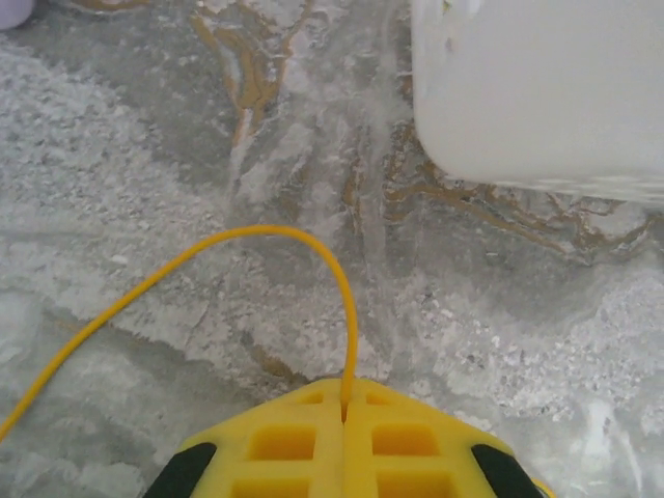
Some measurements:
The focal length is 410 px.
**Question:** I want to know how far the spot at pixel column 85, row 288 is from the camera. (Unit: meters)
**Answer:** 0.09 meters

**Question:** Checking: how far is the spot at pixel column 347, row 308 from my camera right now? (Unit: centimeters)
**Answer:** 11 centimeters

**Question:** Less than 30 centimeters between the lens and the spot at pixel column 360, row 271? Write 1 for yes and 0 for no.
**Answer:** 1

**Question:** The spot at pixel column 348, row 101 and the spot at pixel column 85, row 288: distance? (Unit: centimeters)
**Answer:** 8 centimeters

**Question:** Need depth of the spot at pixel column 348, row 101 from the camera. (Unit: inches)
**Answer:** 5 inches

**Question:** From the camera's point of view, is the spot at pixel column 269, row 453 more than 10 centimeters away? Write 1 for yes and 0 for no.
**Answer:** 0

